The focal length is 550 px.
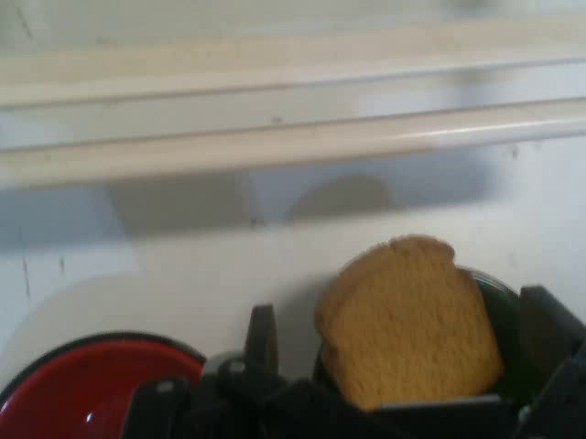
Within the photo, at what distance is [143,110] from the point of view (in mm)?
393

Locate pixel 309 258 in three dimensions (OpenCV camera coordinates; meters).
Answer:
(0.011, 0.028, 0.388)

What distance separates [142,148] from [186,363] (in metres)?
0.126

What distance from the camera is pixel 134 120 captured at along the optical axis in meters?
0.391

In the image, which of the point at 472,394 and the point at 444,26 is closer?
the point at 444,26

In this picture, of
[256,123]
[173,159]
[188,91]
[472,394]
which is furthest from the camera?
[256,123]

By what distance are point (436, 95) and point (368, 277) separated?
0.184 m

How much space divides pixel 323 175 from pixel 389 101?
0.076 meters

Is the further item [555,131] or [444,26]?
[555,131]

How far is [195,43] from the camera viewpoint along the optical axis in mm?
250

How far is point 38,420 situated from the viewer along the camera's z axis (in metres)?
0.325

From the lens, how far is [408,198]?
0.402 metres

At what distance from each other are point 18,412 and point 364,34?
276mm

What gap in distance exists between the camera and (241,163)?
28.1 cm

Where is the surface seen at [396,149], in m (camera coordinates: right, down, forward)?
(0.055, -0.037, 0.293)

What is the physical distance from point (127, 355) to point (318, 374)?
0.365 feet

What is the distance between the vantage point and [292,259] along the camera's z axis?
1.269 feet

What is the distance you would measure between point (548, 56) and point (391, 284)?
0.138 metres

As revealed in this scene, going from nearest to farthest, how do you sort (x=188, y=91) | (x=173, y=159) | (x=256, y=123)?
(x=188, y=91) < (x=173, y=159) < (x=256, y=123)

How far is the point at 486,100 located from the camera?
420 millimetres

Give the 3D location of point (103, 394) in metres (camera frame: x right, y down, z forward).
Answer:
(-0.118, 0.109, 0.347)

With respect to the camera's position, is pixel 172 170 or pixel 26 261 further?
pixel 26 261

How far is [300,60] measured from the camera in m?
0.252
